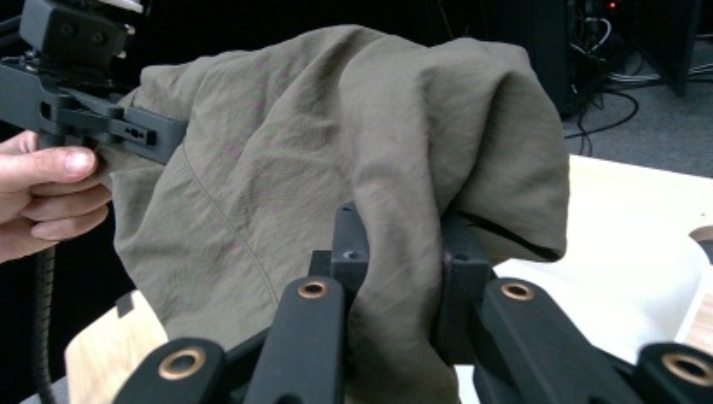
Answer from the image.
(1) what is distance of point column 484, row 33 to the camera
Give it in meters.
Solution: Point column 484, row 33 is at a depth of 1.576m.
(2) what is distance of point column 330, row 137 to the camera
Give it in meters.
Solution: Point column 330, row 137 is at a depth of 0.131m.
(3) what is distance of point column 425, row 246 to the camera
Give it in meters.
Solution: Point column 425, row 246 is at a depth of 0.080m.
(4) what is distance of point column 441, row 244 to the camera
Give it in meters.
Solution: Point column 441, row 244 is at a depth of 0.081m.
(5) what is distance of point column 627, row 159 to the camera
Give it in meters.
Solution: Point column 627, row 159 is at a depth of 1.361m.
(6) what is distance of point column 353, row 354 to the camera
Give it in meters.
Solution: Point column 353, row 354 is at a depth of 0.074m.
